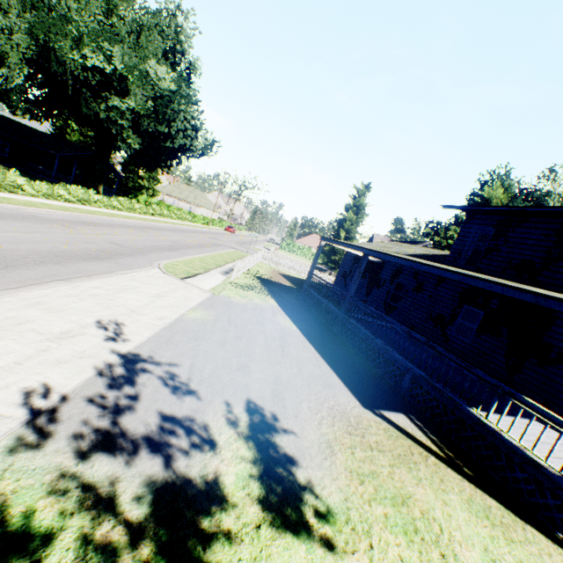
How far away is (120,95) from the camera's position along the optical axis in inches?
1033

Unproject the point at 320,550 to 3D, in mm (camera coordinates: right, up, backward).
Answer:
(504, -3459, -3623)

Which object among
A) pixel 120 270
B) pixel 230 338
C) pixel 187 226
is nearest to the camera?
pixel 230 338

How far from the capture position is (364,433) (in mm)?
6504

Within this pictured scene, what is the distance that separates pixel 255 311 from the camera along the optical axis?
12672 millimetres

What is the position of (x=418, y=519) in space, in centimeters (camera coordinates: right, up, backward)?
(226, -393, -465)

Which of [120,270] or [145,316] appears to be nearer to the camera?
[145,316]

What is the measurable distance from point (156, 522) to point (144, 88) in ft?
110

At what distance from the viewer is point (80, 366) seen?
17.4 feet

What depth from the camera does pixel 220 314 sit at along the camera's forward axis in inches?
423

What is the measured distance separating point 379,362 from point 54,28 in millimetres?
30150

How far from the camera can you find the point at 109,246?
1462 cm

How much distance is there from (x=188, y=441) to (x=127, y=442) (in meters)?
0.88

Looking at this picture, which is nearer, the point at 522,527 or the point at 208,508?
the point at 208,508

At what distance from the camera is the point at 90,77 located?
21.8 metres

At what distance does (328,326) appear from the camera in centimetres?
1470

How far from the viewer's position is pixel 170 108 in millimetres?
28781

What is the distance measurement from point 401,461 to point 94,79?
107 ft

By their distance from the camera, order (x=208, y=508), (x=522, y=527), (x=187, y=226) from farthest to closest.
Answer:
(x=187, y=226) > (x=522, y=527) > (x=208, y=508)

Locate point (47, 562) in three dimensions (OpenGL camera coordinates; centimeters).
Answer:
(-219, -263, -264)

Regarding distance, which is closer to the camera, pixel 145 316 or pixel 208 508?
pixel 208 508

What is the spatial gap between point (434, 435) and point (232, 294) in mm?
9963

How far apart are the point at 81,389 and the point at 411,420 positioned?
7.97m
